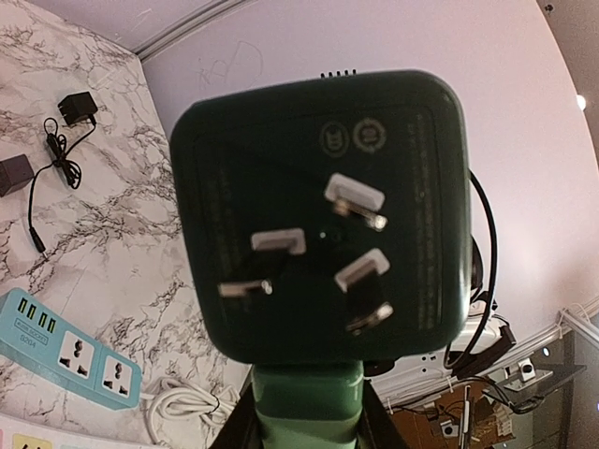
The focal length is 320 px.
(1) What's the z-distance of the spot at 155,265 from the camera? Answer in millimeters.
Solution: Roughly 424 millimeters.
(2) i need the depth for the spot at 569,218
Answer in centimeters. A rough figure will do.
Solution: Roughly 58 centimeters.
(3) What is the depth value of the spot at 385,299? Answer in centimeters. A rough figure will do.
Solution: Roughly 6 centimeters.
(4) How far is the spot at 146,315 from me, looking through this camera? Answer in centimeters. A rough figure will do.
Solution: Roughly 36 centimeters.
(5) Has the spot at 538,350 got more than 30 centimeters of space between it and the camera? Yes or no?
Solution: Yes.
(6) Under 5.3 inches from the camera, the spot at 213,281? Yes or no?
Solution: Yes.
